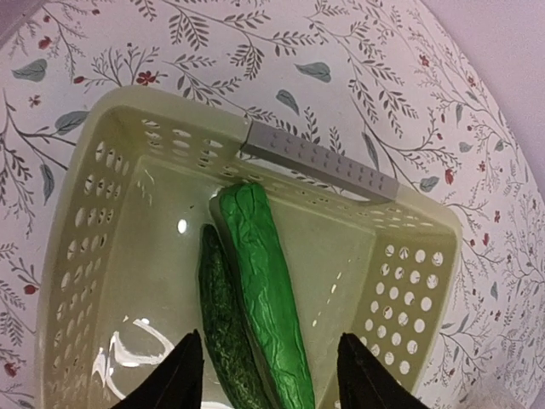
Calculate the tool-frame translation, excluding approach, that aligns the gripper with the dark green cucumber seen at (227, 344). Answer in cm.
Left 2.6 cm, down 6.2 cm
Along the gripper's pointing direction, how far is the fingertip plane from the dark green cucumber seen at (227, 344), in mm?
46 mm
